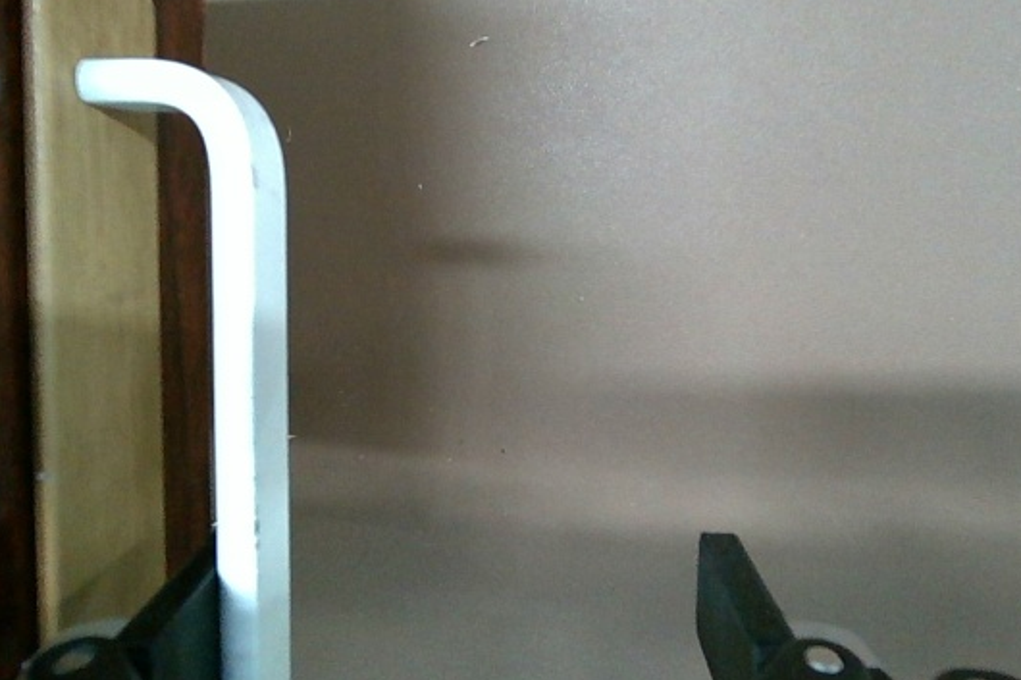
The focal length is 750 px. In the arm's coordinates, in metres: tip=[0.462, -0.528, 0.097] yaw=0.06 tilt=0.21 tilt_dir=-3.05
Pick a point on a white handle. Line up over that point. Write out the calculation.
White handle: pixel (255, 378)
Going straight down, the gripper lands at: (559, 414)
Offset right in the picture ≈ -0.023 m
Offset up in the picture ≈ 0.049 m
Picture right, in the arm's axes = (cos(yaw), sin(yaw)) = (cos(0.06), sin(0.06)) = (0.998, 0.060)
Picture up, in the arm's axes = (-sin(yaw), cos(yaw)) = (-0.060, 0.998)
Move = offset right × picture right + offset up × picture up = -0.023 × (0.998, 0.060) + 0.049 × (-0.060, 0.998) = (-0.026, 0.048) m
New position = tip + move = (0.462, -0.528) + (-0.026, 0.048) = (0.436, -0.480) m
Length of the move = √((-0.026)² + 0.048²) = 0.055 m
Lined up before the move (within 0.02 m)? 0.055 ≥ 0.02, so no
